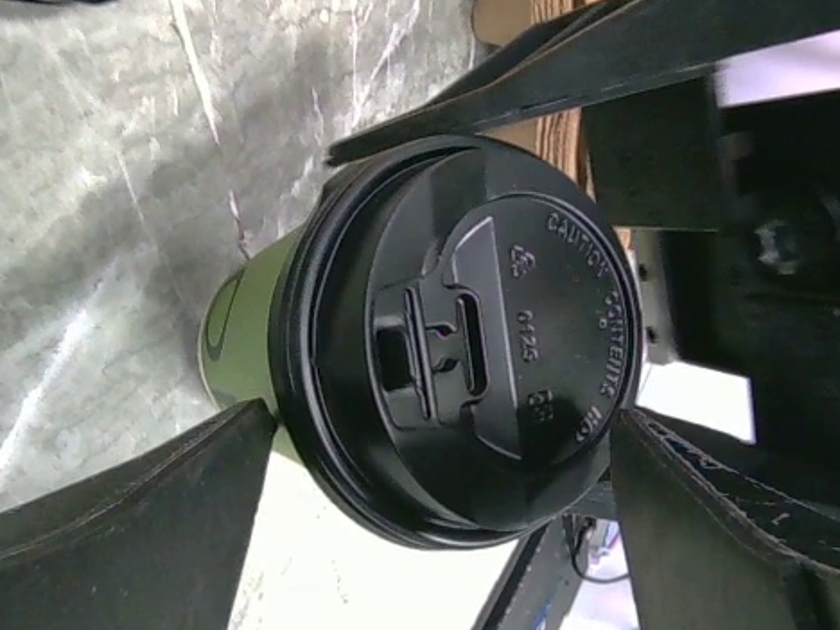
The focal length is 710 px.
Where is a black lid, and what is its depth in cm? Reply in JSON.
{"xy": [456, 341], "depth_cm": 13.9}
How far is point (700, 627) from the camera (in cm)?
9.2
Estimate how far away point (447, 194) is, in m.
0.137
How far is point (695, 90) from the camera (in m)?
0.166
